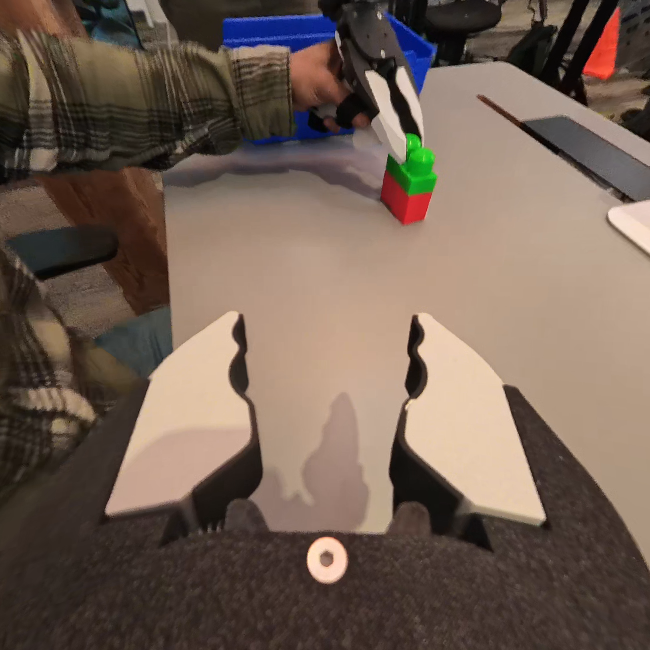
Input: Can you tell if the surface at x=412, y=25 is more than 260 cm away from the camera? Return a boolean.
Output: False
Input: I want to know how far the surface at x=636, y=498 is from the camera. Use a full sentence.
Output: From the viewpoint of this photo, the surface at x=636, y=498 is 21.8 cm away.
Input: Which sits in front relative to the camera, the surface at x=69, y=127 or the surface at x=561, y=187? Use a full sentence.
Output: Looking at the surface at x=69, y=127 and the surface at x=561, y=187, the camera sits closer to the surface at x=69, y=127.
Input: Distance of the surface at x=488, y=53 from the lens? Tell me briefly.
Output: The surface at x=488, y=53 is at a depth of 316.9 cm.
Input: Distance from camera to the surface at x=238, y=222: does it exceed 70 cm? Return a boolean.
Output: False
